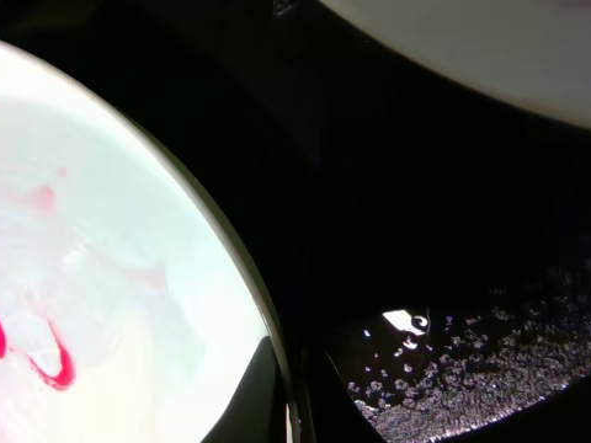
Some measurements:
Is the wet black tray at pixel (468, 295) inside 2 centimetres of the manipulator's finger tips? Reply YES or NO.
NO.
Find the left/right offset of the plate at pixel (51, 257) relative to the tips of the gripper. No need to be exact. Don't use digits.
Six centimetres to the left.
the depth at the plate at pixel (51, 257)? No need to be exact. Don't use digits.
Eleven centimetres.
